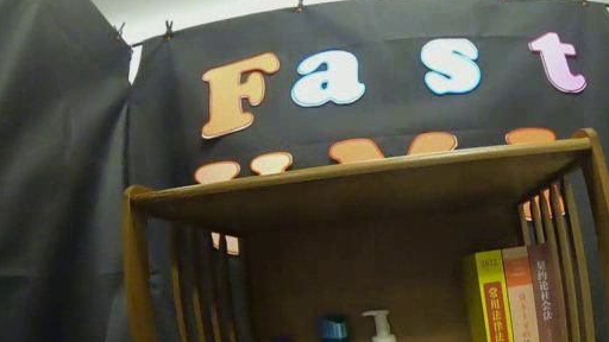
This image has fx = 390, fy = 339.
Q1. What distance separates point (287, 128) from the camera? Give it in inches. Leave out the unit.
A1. 46.5

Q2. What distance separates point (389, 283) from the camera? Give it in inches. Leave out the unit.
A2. 27.2

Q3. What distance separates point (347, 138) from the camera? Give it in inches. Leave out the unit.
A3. 44.5

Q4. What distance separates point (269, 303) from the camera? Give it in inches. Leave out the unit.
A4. 29.3

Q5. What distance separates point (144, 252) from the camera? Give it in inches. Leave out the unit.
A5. 19.2

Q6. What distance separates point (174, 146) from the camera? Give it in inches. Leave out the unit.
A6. 49.1

